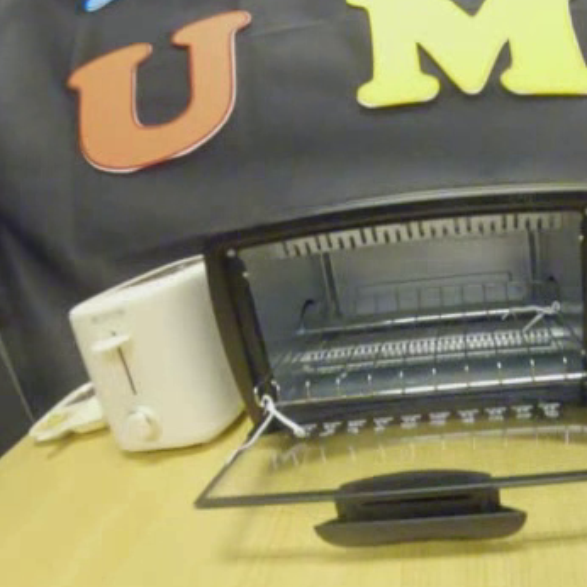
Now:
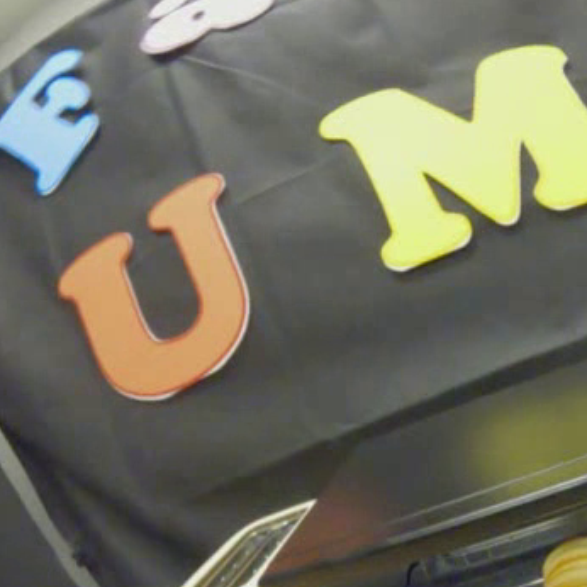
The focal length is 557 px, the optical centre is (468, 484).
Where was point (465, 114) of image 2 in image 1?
[471, 10]
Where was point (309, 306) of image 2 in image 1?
[281, 118]
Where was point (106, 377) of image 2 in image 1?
[82, 150]
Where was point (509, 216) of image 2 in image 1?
[474, 88]
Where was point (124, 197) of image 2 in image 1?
[159, 19]
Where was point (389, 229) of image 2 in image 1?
[371, 75]
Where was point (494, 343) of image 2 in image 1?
[423, 176]
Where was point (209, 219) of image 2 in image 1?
[225, 43]
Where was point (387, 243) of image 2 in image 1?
[365, 85]
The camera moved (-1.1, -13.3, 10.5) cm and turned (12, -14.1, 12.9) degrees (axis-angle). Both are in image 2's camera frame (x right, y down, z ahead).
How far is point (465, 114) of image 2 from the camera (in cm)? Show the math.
Same point in image 1: (471, 10)
Lens distortion: too large to triangulate
Depth ≈ 54.3 cm
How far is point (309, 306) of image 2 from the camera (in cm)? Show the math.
Same point in image 1: (281, 118)
Lens distortion: too large to triangulate
Depth ≈ 60.3 cm
